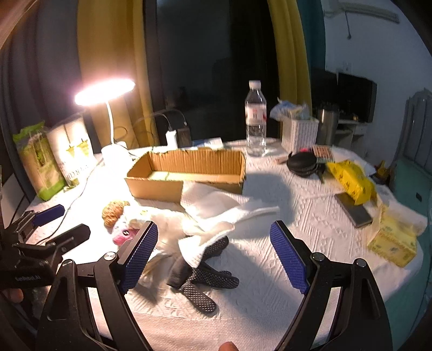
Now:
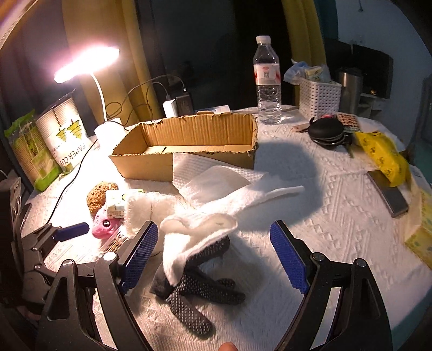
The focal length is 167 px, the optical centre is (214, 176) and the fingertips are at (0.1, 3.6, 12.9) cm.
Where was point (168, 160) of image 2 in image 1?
[179, 186]
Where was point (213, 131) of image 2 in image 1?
[209, 163]
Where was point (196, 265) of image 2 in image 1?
[203, 261]
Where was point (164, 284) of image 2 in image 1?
[179, 276]
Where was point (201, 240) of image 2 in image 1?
[207, 241]
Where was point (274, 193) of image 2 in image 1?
[257, 212]
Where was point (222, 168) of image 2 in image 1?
[219, 193]
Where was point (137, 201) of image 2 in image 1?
[155, 216]
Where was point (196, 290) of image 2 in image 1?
[203, 279]
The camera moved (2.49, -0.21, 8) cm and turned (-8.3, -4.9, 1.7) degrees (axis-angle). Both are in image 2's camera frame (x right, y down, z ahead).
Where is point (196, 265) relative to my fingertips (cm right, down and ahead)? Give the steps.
In image 1: (203, 261)
Lens distortion: noticeable, but triangulation still works here
With the camera's turn undone = (203, 261) rotated by (8.3, 4.9, -1.7) degrees = (220, 232)
Shift in y = 232 - 265 = -33 px
Pixels from centre = 232 - 176 = 56 px
Depth = (focal length × move down - pixels from centre × move ahead) / shift = (167 × (-0.21) - 56 × 8) / (-33) = (-35.07 - 448) / (-33) = -483.07 / (-33) = 14.6 cm
Right of the camera ≈ -1.8 cm
Down from the camera ≈ 8.8 cm
From the fingertips = (right, down, depth) - fingertips = (-1.8, 8.8, 14.6) - (0.1, 3.6, 12.9) = (-1.9, 5.2, 1.7) cm
Between the fingers? no
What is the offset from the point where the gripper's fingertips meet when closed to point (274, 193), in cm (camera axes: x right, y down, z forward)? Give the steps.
In image 1: (257, 212)
Lens distortion: small
With the camera's turn undone = (257, 212) rotated by (8.3, 4.9, -1.7) degrees = (272, 186)
Shift in y = 186 - 193 = -7 px, too small to triangulate
Depth by eye ≈ 19.5 cm
Right of the camera ≈ 7.4 cm
Down from the camera ≈ 2.1 cm
From the fingertips = (right, down, depth) - fingertips = (7.4, 2.1, 19.5) - (0.1, 3.6, 12.9) = (7.3, -1.5, 6.6) cm
Between the fingers? no
